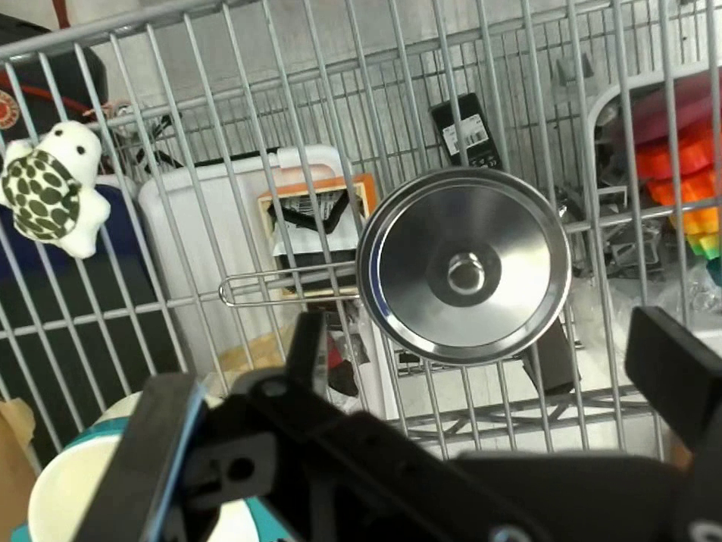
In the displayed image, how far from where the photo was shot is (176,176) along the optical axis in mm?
728

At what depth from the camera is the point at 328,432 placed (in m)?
0.09

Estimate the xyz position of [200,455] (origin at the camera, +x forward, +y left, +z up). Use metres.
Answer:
(0.106, 0.030, -0.035)

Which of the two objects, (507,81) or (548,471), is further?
(507,81)

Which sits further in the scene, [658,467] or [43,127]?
[43,127]

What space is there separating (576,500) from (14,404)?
0.38m

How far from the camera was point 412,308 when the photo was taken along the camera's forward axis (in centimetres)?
29.0

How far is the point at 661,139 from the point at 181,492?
0.69m

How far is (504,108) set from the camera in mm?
896

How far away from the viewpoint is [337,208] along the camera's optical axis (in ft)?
2.27

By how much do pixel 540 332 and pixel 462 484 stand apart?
8.82 inches

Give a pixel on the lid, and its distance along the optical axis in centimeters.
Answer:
(464, 226), 27.6 centimeters

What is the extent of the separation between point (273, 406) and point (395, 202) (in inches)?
7.13

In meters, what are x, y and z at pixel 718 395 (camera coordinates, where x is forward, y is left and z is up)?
(0.119, -0.079, -0.027)

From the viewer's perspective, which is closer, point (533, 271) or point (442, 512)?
point (442, 512)

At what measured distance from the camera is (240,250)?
2.441ft

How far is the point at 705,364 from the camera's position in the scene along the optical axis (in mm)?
124

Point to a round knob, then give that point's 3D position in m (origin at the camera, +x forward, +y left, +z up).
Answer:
[466, 273], at (0.280, -0.053, -0.001)

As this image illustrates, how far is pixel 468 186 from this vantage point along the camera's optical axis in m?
0.27
